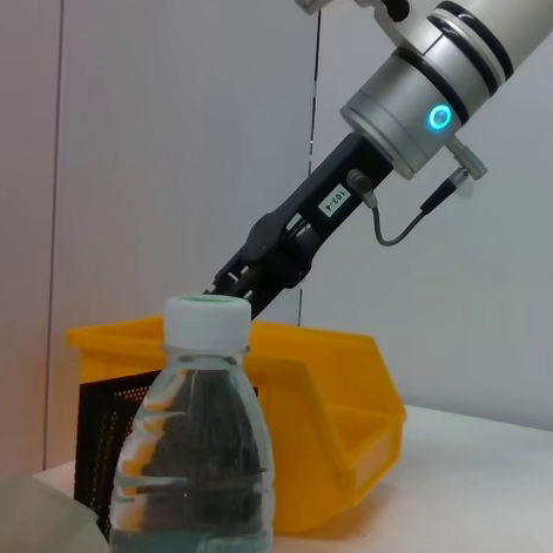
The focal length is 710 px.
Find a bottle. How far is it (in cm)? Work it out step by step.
Location: (194, 446)
Edge pixels: (132, 429), (268, 429)
Size in the image = 268 - 132 = 136 px
Real size ≈ 5.0 cm
Distance from the camera = focal length · real size / size in the image = 710 · 5.0 / 136 = 26.1 cm
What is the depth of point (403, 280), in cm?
89.9
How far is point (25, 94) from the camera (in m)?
0.527
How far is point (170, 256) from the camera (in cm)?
69.5
